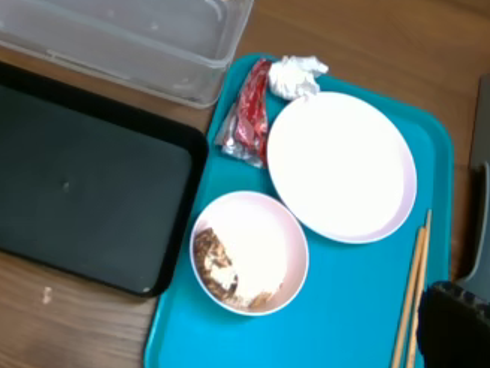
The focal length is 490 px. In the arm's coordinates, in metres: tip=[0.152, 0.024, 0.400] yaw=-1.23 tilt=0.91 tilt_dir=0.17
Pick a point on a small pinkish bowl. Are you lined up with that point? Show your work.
Small pinkish bowl: pixel (245, 210)
Spot straight below the gripper: (96, 340)
Gap right in the image ≈ 0.143 m
Gap up in the image ≈ 0.127 m
Image right, in the arm's axes = (cos(yaw), sin(yaw)) = (cos(-1.23), sin(-1.23)) = (0.334, -0.942)
Image up, in the arm's axes = (-sin(yaw), cos(yaw)) = (0.942, 0.334)
Move = gap right × image right + gap up × image up = 0.143 × (0.334, -0.942) + 0.127 × (0.942, 0.334) = (0.167, -0.092) m
Goal = tip + move = (0.152, 0.024) + (0.167, -0.092) = (0.319, -0.068) m
Distance to move = √(0.167² + (-0.092)²) = 0.191 m
Lined up (within 0.02 m)? 0.191 ≥ 0.02, so no
